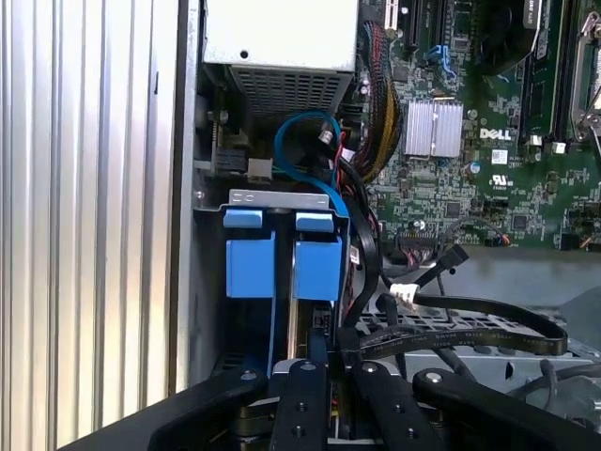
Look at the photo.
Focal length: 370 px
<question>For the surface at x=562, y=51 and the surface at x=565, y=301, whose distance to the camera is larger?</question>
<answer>the surface at x=565, y=301</answer>
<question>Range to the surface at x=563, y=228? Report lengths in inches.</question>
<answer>12.2 in</answer>
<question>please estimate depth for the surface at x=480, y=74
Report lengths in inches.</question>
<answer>11.7 in</answer>
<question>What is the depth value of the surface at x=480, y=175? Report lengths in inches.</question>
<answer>11.9 in</answer>
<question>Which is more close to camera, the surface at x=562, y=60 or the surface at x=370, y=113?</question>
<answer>the surface at x=370, y=113</answer>
